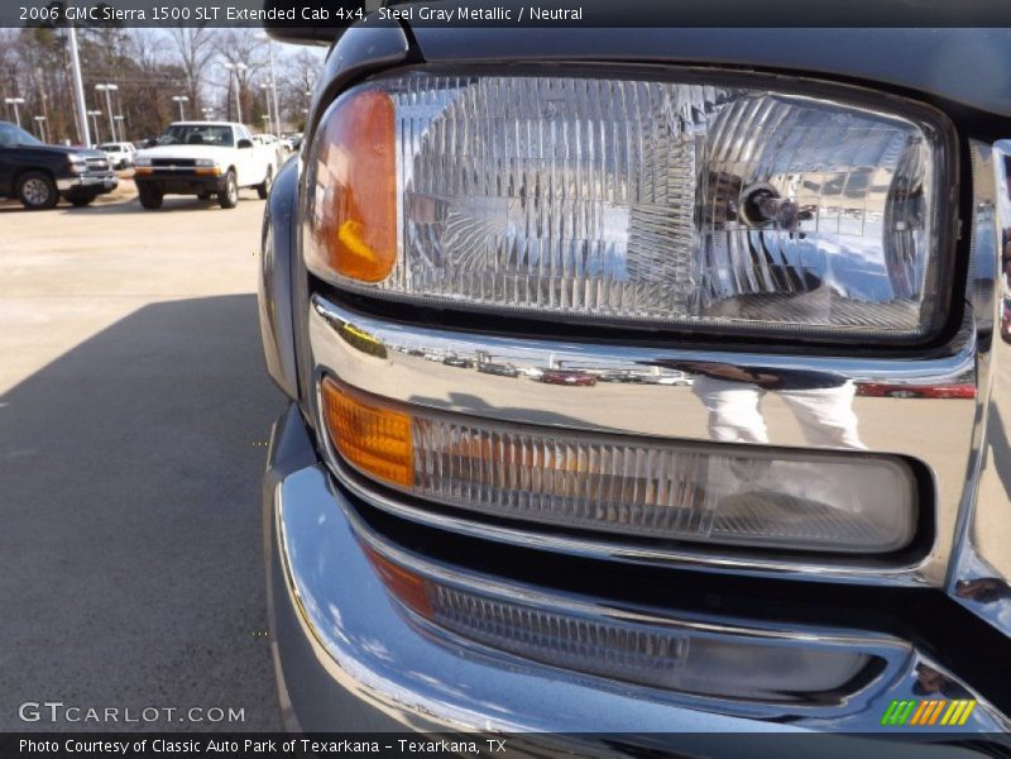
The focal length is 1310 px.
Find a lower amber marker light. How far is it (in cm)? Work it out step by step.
Pixel: (631, 478)
Endpoints: (332, 438), (914, 519)
Size in the image = √((914 − 332)² + (519 − 438)²) = 588 px
Real size ≈ 40.7 cm
Distance from the camera = focal length × real size ÷ size in the image = 1310 × 40.7 ÷ 588 = 90.7 cm
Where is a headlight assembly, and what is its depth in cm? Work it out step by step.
Pixel: (640, 201)
Endpoints: (311, 181), (953, 222)
Size in the image = √((953 − 311)² + (222 − 181)²) = 643 px
Real size ≈ 42.7 cm
Distance from the camera = focal length × real size ÷ size in the image = 1310 × 42.7 ÷ 643 = 87.0 cm
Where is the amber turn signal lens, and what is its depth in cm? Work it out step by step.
Pixel: (357, 189)
Endpoints: (354, 277), (359, 92)
Size in the image = √((359 − 354)² + (277 − 92)²) = 185 px
Real size ≈ 13.0 cm
Distance from the camera = focal length × real size ÷ size in the image = 1310 × 13.0 ÷ 185 = 92.1 cm
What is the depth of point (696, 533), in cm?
91.2
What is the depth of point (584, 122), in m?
0.870
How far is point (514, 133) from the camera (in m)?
0.879
